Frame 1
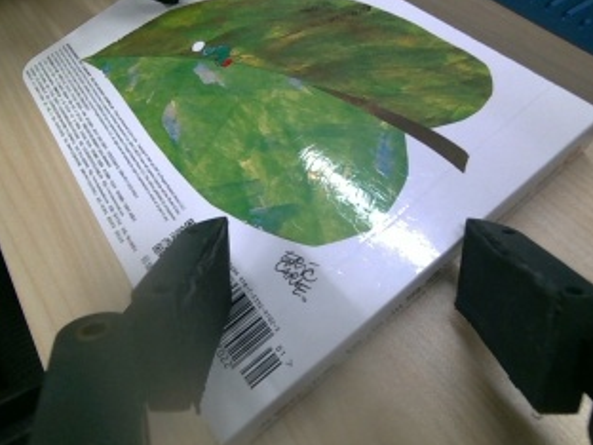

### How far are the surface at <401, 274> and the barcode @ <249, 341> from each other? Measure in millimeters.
36

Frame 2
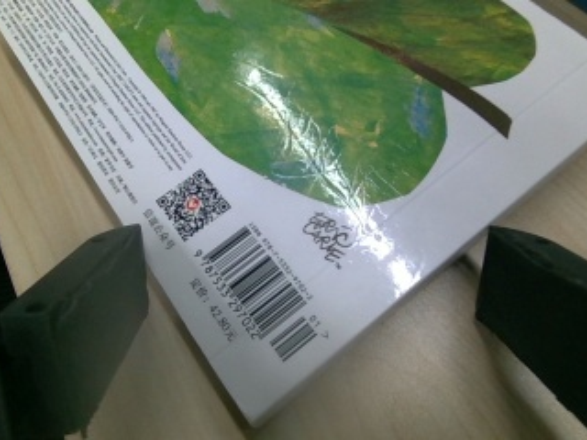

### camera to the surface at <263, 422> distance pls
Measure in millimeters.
93

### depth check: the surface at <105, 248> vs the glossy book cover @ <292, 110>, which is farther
glossy book cover @ <292, 110>

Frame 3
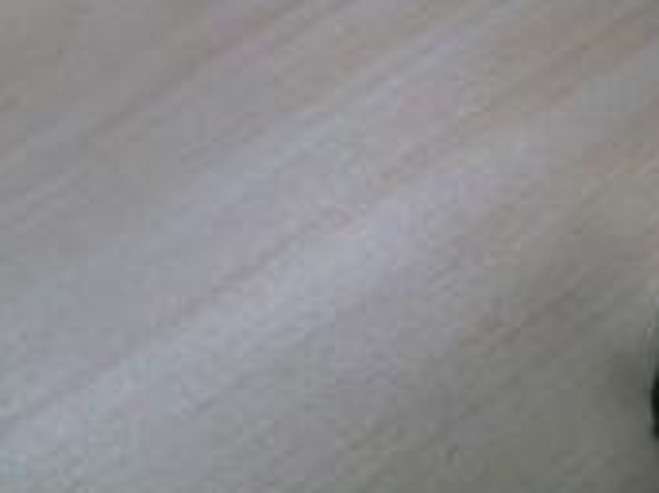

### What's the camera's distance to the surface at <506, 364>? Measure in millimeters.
107

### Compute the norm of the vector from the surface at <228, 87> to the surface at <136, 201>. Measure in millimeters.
22

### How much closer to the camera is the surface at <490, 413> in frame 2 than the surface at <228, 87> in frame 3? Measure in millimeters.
24

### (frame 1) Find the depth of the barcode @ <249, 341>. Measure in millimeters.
90

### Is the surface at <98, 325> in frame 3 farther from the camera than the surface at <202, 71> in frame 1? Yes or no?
No.

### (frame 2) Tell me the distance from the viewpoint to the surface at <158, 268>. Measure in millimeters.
92

